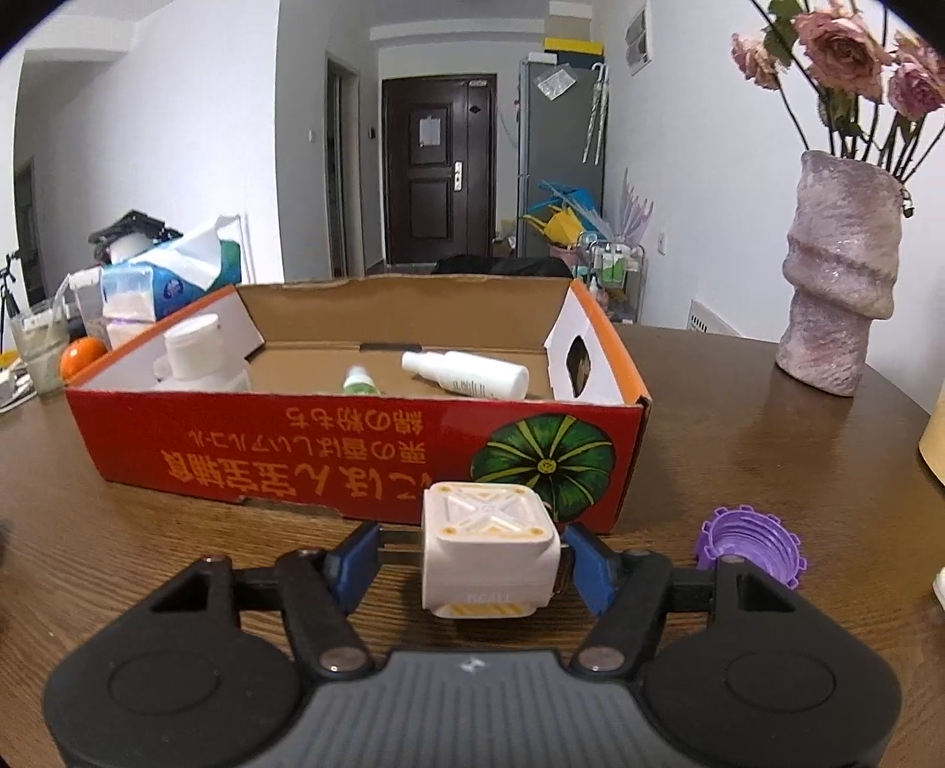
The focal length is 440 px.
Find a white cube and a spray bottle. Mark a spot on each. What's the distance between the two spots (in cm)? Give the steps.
White cube: pixel (491, 553), depth ≈ 11.0 cm
Spray bottle: pixel (467, 373), depth ≈ 29.2 cm
Difference in the image plane ≈ 6.9 cm
Depth difference = 29.2 - 11.0 = 18.2 cm
Distance = sqrt(difference in the image plane^2 + depth difference^2) = sqrt(6.9^2 + 18.2^2) = 19.5 cm
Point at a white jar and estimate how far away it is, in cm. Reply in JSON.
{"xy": [192, 355], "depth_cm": 23.6}
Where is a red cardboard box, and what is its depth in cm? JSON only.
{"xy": [355, 449], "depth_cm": 17.6}
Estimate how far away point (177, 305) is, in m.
0.32
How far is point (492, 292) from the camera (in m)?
0.35
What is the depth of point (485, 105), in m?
3.47
